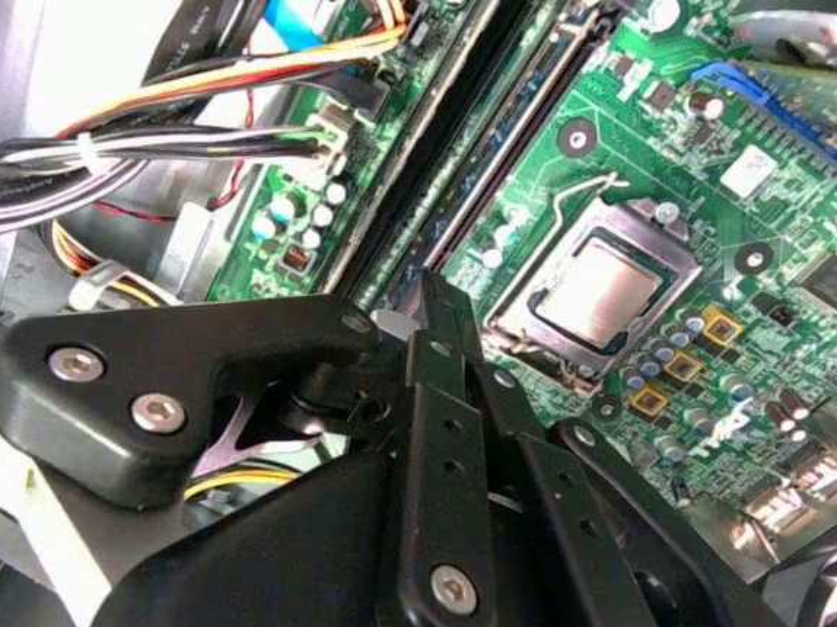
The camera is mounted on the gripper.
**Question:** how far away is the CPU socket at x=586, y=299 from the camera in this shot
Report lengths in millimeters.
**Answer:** 200 mm

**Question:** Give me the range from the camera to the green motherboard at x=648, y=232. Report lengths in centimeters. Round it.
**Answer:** 19 cm

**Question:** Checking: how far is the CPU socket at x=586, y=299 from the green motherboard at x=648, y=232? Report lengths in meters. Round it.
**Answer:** 0.03 m

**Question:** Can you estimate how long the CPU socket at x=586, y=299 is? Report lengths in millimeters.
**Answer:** 66 mm

